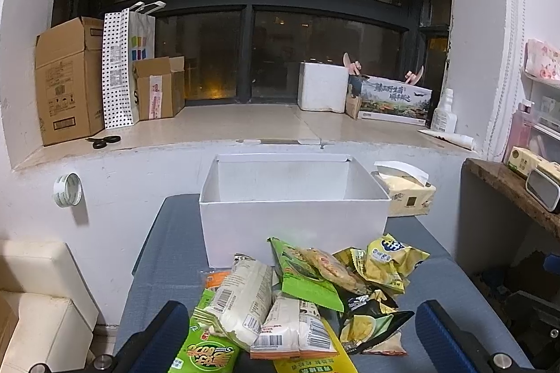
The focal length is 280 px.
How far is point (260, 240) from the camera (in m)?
0.409
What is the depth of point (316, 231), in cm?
41.8
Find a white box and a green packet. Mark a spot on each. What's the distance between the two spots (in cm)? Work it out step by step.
White box: pixel (298, 210), depth ≈ 39.0 cm
Green packet: pixel (203, 363), depth ≈ 24.6 cm
Difference in the image plane ≈ 19.0 cm
Depth difference = 39.0 − 24.6 = 14.4 cm
Total distance = √(difference in the image plane² + depth difference²) = √(19.0² + 14.4²) = 23.8 cm
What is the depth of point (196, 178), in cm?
61.0
